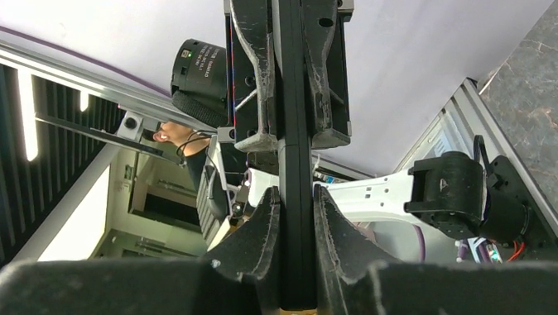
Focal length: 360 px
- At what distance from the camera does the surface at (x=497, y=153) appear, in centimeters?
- 50.3 centimeters
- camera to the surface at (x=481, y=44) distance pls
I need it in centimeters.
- 59.1 centimeters
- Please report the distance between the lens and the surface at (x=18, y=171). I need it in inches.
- 126.6 inches
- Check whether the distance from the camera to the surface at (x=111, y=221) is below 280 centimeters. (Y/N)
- N
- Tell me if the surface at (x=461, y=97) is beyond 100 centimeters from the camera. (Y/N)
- N
